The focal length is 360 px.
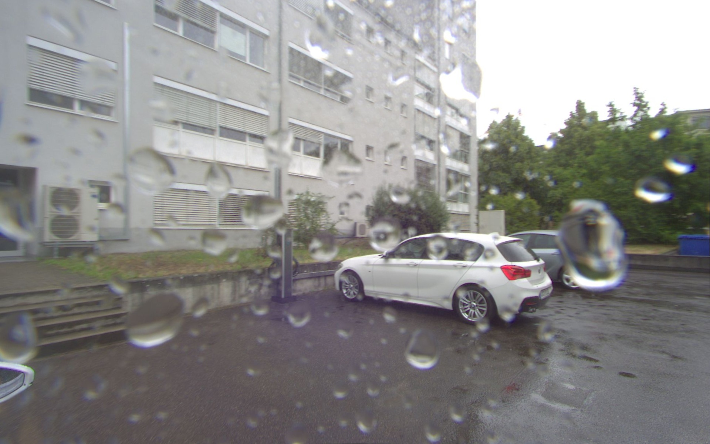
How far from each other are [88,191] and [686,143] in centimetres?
2506

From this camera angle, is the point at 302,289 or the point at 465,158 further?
the point at 465,158

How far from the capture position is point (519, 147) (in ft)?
120

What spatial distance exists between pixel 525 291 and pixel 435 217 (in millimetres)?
8959

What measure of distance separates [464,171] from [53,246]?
25.7 meters

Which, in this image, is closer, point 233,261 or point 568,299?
point 233,261

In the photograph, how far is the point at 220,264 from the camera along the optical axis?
802cm

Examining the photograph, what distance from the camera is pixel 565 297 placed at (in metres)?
9.30

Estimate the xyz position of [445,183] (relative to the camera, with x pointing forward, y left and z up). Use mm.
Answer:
(26113, -6445, 3109)

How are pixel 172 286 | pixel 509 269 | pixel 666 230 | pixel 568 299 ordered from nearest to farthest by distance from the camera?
1. pixel 509 269
2. pixel 172 286
3. pixel 568 299
4. pixel 666 230

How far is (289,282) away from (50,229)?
20.2ft

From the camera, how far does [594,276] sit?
29.8ft

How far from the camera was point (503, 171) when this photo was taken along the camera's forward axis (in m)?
37.8

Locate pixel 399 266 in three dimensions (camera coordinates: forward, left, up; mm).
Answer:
(6775, -825, -675)

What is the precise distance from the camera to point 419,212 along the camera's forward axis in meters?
13.9

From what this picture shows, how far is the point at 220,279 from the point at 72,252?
5569 mm

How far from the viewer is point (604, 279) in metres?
9.03

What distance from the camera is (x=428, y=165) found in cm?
2457

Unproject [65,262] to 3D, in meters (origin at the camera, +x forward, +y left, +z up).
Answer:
(7.65, 6.10, -0.68)

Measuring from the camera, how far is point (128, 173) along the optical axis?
10.5m

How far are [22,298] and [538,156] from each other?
42.4m

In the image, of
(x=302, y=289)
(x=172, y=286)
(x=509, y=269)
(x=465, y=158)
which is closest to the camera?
(x=509, y=269)

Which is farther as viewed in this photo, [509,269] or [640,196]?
[640,196]
